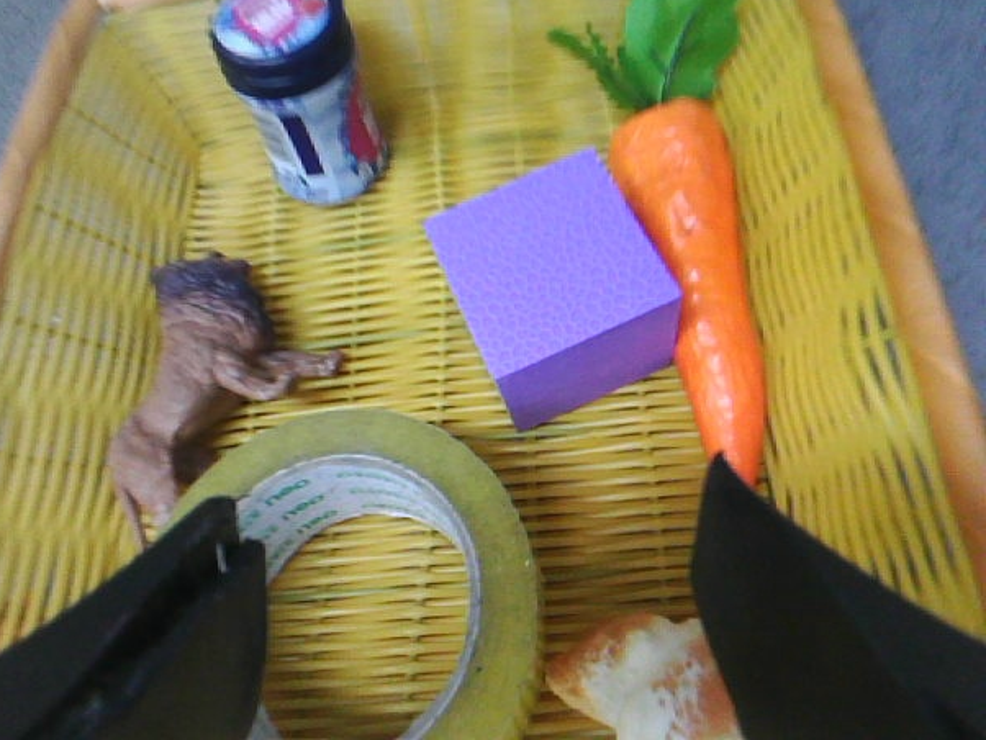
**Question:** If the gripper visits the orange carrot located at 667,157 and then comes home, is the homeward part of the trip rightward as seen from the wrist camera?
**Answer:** no

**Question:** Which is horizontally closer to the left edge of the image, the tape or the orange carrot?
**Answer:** the tape

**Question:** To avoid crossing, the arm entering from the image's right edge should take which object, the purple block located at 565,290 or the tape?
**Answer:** the purple block

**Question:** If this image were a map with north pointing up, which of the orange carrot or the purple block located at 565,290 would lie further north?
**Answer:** the orange carrot

